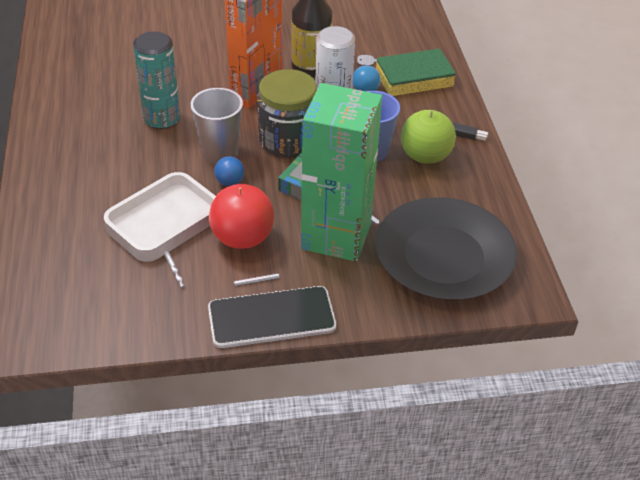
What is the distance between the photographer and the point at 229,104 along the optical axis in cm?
127.4

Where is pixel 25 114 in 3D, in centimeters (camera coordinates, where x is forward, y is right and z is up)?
(135.4, -42.8, 18.2)

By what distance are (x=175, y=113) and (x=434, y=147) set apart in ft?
1.222

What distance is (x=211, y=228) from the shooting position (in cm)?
115.5

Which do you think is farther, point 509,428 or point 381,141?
point 381,141

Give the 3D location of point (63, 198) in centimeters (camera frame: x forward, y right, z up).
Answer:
(123.3, -34.0, 5.5)

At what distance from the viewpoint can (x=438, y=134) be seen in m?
1.251

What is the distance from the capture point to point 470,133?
1.330 metres

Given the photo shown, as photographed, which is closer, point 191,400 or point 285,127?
point 285,127

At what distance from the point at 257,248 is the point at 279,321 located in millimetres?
129

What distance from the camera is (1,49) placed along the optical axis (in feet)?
5.324

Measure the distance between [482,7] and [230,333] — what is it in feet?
8.026

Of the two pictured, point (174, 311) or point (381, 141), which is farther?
point (381, 141)

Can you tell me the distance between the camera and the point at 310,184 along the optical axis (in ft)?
3.592

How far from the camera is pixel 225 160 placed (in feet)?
4.049

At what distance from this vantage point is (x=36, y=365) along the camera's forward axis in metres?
1.044

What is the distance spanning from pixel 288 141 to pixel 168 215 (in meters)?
0.196
